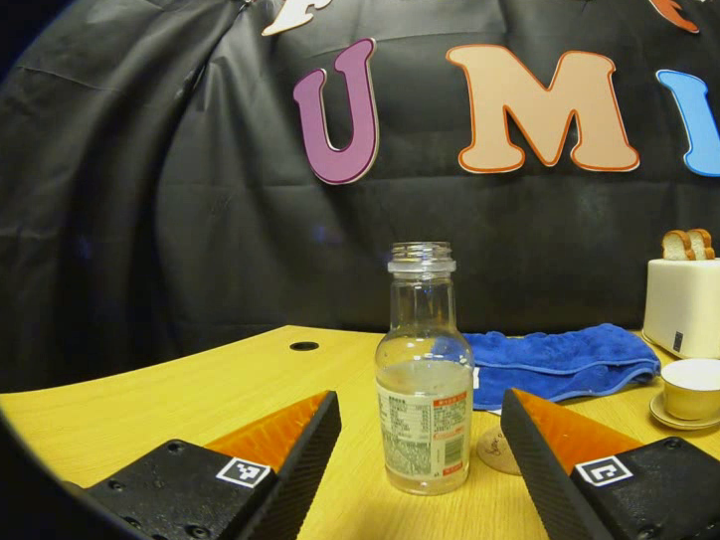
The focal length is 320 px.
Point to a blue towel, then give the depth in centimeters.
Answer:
[567,360], 32.0 centimeters

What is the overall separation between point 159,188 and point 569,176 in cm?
94.6

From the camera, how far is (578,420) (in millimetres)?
93

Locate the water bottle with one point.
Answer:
(424, 390)

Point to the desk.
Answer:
(183, 385)

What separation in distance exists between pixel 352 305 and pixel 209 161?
0.548m

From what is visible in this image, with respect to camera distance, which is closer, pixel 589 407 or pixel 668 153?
pixel 589 407

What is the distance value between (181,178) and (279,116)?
0.315m

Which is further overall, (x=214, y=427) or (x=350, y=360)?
(x=350, y=360)

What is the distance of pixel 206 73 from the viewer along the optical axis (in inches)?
27.58

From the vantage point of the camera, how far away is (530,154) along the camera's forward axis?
44.7 centimetres

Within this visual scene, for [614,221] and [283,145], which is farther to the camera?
[283,145]

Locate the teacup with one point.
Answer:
(701,387)

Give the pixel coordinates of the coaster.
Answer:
(497, 452)

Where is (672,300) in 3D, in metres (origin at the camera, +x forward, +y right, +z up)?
(0.289, 0.442, -0.061)

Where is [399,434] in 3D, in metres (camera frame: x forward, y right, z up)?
(0.169, 0.019, -0.114)

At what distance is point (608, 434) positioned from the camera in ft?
0.250

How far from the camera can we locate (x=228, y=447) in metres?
0.095

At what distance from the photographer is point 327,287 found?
0.660 metres

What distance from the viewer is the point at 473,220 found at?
0.503 meters

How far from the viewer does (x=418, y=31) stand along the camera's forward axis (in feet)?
1.620

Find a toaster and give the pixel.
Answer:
(698, 305)

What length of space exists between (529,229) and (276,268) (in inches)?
20.69
